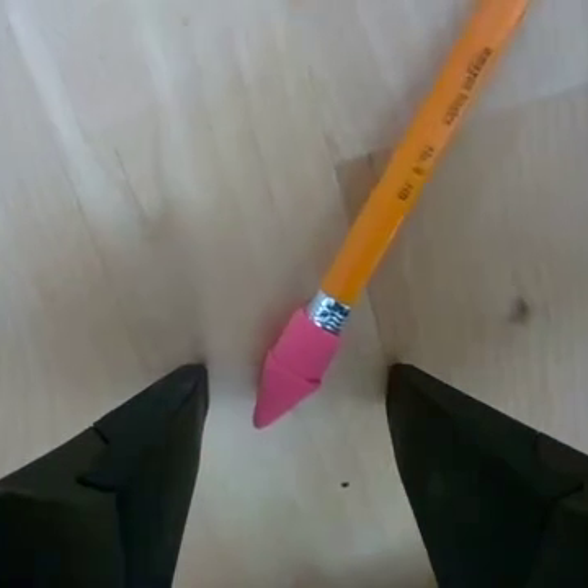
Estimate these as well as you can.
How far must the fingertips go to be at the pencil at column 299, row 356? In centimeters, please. 1.4
